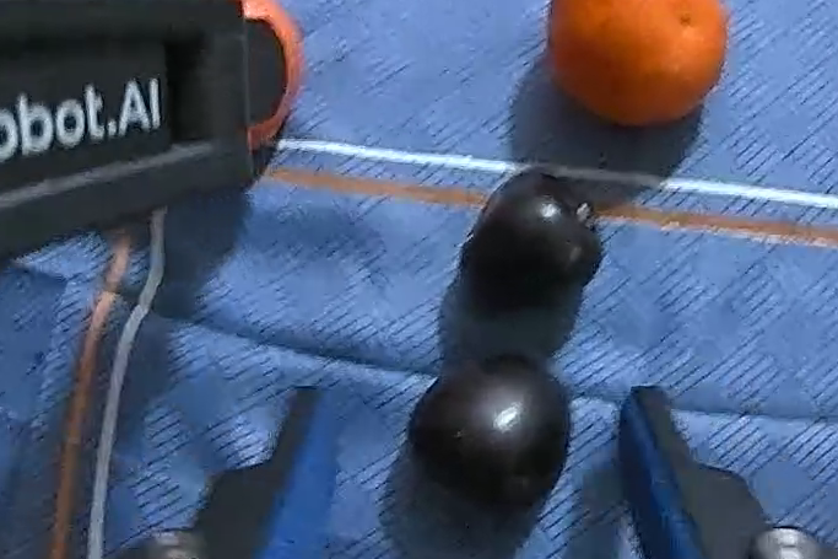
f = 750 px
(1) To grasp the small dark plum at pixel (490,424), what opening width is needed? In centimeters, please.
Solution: 2.6 centimeters.
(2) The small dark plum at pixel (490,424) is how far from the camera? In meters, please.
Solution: 0.120 meters.
